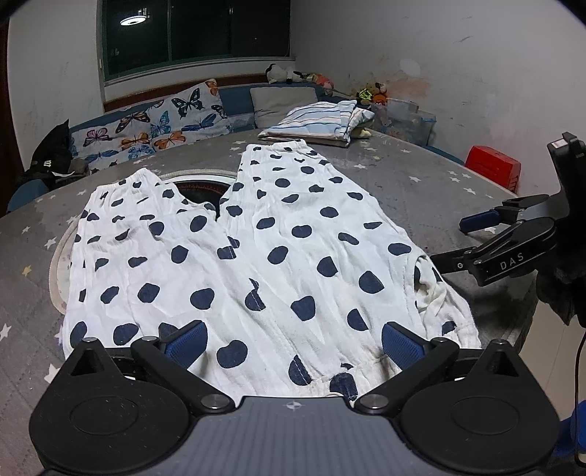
depth order the spot at pixel (367, 319) vs the spot at pixel (77, 136) - farther:
spot at pixel (77, 136)
front-most of the spot at pixel (167, 93), the spot at pixel (353, 279):
spot at pixel (353, 279)
distance from camera to the spot at pixel (65, 227) (centimeters):
30.0
the spot at pixel (77, 161) z-depth (centimeters):
115.6
the spot at pixel (286, 111) depth value (centimeters):
195.8
